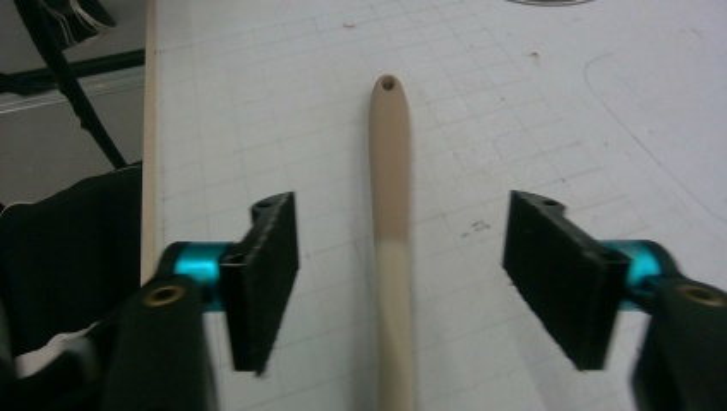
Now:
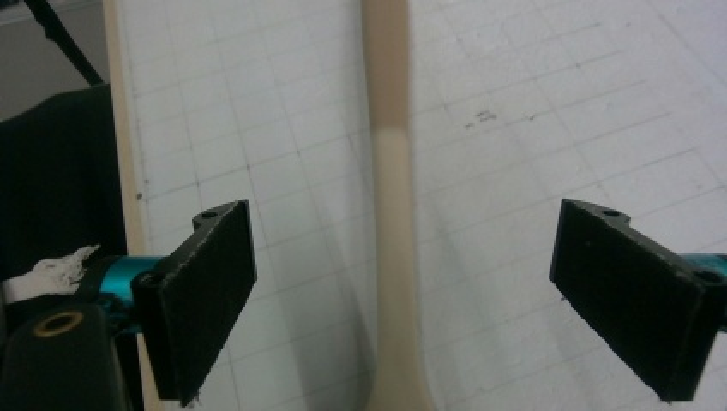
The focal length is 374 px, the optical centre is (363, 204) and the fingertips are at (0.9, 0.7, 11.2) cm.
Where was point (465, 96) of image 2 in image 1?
[462, 207]
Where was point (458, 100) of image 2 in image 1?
[455, 210]
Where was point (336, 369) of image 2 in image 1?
out of view
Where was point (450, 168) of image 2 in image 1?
[447, 276]
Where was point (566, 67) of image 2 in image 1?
[553, 181]
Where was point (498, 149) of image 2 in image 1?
[492, 258]
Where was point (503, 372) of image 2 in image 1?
out of view
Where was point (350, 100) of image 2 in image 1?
[356, 208]
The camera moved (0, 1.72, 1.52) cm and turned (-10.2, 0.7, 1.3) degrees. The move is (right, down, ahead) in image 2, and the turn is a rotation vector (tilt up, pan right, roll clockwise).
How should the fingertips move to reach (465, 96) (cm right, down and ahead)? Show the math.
Same point in image 1: (462, 207)
Lens distortion: small
With the camera's turn undone = (462, 207) rotated by (10.2, -0.7, -1.3) degrees = (458, 138)
Shift in y = 138 - 96 = 42 px
Pixels from centre = 138 - 204 = -66 px
Depth = (focal length * move down - pixels from centre * move ahead) / shift = (374 * 1.72 - (-66) * 1.52) / 42 = (643.28 - (-100.32)) / 42 = 743.6 / 42 = 17.7 cm
Right of the camera = (x - centre x) * depth / focal length = (465 - 363) * 17.7 / 374 = 4.8 cm
Down from the camera = (y - centre y) * depth / focal length = (96 - 204) * 17.7 / 374 = -5.1 cm
Offset = (right, down, depth) - fingertips = (4.8, -5.1, 17.7) - (0.9, 0.7, 11.2) = (3.9, -5.8, 6.5) cm
Is that point where the fingertips would close? no
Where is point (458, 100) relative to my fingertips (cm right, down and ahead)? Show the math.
Same point in image 1: (455, 210)
Lens distortion: small
With the camera's turn undone = (455, 210) rotated by (10.2, -0.7, -1.3) degrees = (451, 141)
Shift in y = 141 - 100 = 41 px
Pixels from centre = 141 - 204 = -63 px
Depth = (focal length * move down - pixels from centre * move ahead) / shift = (374 * 1.72 - (-63) * 1.52) / 41 = (643.28 - (-95.76)) / 41 = 739.04 / 41 = 18.0 cm
Right of the camera = (x - centre x) * depth / focal length = (458 - 363) * 18.0 / 374 = 4.6 cm
Down from the camera = (y - centre y) * depth / focal length = (100 - 204) * 18.0 / 374 = -5.0 cm
Offset = (right, down, depth) - fingertips = (4.6, -5.0, 18.0) - (0.9, 0.7, 11.2) = (3.7, -5.7, 6.8) cm
Is that point where the fingertips would close? no
